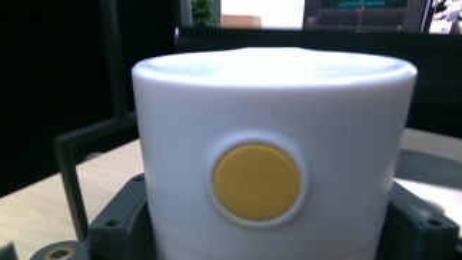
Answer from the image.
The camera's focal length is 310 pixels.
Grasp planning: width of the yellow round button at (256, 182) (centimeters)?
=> ~1.6 cm
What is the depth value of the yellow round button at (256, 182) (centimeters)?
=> ~5.7 cm
